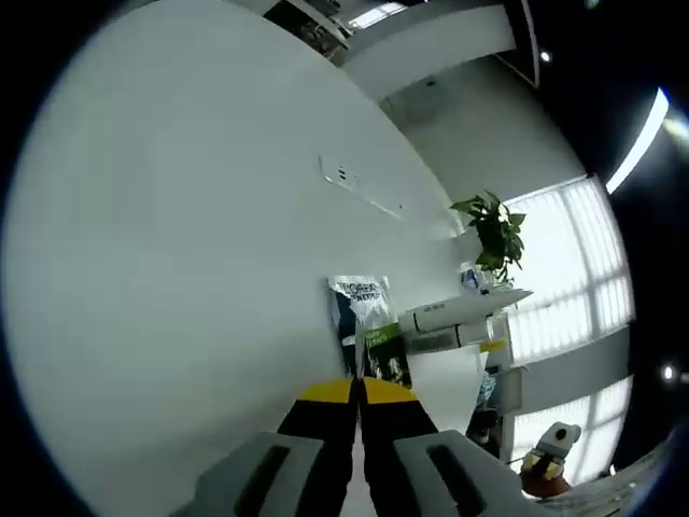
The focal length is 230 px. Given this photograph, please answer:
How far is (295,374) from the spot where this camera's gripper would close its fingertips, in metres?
0.06

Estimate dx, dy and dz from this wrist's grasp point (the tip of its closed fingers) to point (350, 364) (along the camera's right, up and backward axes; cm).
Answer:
(-0.1, -3.6, -7.8)

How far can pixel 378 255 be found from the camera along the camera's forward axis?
318 mm

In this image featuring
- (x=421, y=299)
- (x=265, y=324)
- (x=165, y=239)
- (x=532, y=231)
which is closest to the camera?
(x=165, y=239)

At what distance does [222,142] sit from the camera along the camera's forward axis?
0.15 metres

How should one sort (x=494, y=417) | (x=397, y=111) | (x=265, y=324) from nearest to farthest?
(x=265, y=324) < (x=494, y=417) < (x=397, y=111)

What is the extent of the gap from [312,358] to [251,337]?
0.190 ft

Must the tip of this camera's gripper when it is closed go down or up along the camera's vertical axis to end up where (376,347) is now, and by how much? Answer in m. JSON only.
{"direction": "down", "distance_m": 0.031}

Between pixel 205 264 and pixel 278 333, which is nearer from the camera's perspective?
pixel 205 264

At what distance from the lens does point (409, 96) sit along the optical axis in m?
2.44

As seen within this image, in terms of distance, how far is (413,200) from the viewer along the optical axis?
58.6 centimetres

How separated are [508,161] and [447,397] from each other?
256.6cm

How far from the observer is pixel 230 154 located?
6.34 inches

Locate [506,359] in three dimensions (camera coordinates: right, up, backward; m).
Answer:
(1.587, -0.902, -1.863)

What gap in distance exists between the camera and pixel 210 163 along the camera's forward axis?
0.14 metres

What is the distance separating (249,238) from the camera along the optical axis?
0.528 feet

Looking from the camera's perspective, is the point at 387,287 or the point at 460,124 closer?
the point at 387,287

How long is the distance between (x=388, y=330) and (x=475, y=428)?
184.4 cm

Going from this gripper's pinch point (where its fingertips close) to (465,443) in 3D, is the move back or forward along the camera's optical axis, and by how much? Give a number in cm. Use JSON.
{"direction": "back", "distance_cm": 7.5}

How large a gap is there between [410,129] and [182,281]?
3138mm

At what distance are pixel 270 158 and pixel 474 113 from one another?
3018 millimetres

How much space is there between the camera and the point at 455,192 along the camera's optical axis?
87.69 inches

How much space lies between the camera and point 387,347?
254mm

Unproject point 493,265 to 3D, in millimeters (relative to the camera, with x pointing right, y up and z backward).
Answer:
(597, 31, -847)

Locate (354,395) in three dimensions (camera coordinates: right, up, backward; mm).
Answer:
(0, -57, -95)

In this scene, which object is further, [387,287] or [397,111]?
[397,111]

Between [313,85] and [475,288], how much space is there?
0.85 meters
